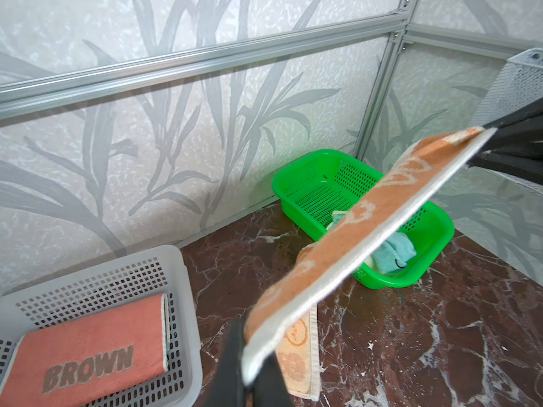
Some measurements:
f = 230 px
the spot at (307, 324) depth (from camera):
46.9 cm
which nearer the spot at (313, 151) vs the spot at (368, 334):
the spot at (368, 334)
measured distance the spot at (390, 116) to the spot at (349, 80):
18.7 cm
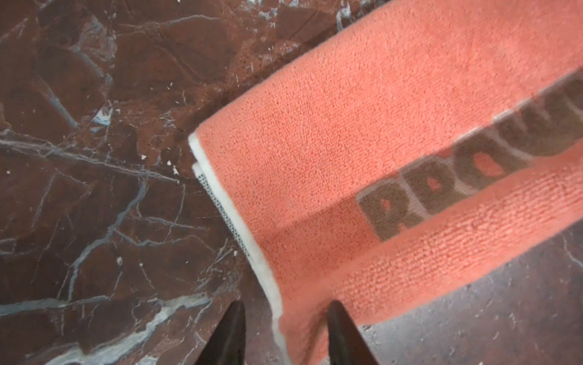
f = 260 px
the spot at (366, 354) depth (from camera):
7.1 cm
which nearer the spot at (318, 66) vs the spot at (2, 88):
the spot at (318, 66)
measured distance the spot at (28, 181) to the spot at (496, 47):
26.8 cm
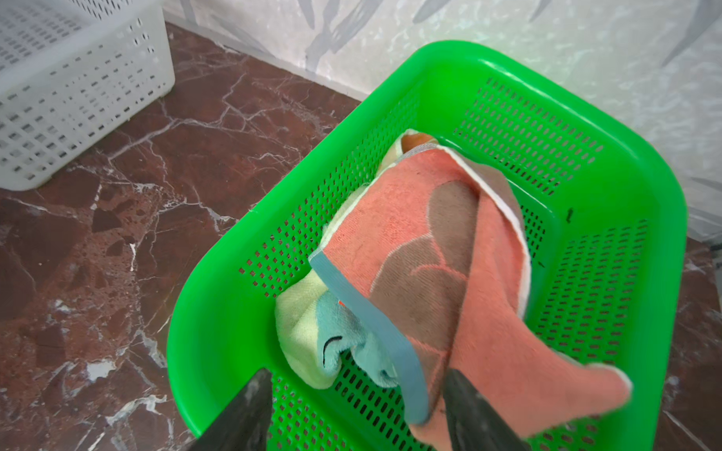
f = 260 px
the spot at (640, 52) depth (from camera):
25.6 cm
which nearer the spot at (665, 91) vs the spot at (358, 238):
the spot at (358, 238)
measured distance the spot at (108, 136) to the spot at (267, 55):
22.5 cm
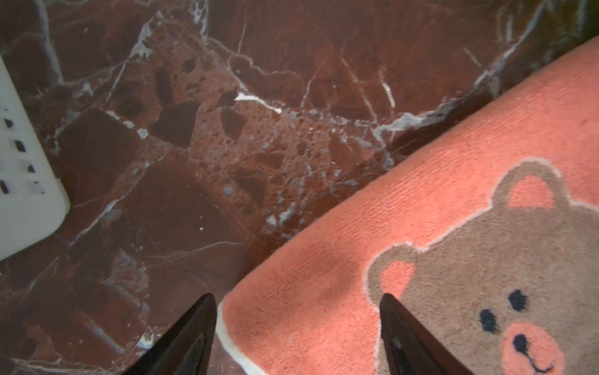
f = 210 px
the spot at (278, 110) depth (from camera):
11.9 cm
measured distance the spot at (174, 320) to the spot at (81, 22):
17.2 cm
